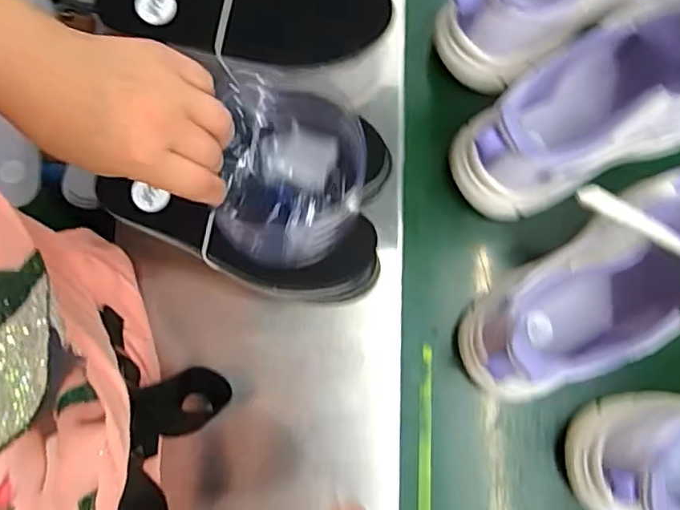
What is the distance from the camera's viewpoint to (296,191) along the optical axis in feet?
1.368

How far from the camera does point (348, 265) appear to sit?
0.415 m

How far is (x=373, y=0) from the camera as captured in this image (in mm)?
418

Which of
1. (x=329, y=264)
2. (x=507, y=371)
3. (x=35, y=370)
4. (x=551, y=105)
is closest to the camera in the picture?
(x=35, y=370)

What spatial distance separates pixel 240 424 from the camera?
0.575 metres

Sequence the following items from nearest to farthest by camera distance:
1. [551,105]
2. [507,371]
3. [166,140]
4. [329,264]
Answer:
[166,140] → [507,371] → [329,264] → [551,105]

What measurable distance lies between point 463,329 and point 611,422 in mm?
132

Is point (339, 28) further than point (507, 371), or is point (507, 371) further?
point (339, 28)

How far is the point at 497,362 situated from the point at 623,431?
12.7cm

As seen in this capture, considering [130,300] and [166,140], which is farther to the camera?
[130,300]

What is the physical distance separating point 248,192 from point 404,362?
0.633 feet

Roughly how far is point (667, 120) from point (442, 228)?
0.199 meters

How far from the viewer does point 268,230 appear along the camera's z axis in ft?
1.371

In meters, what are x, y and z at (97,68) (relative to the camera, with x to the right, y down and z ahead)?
(-0.115, -0.088, 0.281)

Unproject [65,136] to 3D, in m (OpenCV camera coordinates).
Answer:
(-0.131, -0.056, 0.283)

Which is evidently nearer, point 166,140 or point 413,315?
point 166,140

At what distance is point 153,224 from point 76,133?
15.7 cm

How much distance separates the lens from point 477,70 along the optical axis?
0.492m

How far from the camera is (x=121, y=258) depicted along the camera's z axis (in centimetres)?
46.6

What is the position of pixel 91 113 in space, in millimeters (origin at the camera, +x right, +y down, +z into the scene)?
(-117, -66, 278)

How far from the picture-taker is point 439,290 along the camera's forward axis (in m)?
0.503

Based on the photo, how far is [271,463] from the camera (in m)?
0.607

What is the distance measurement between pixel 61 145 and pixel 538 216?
14.16 inches
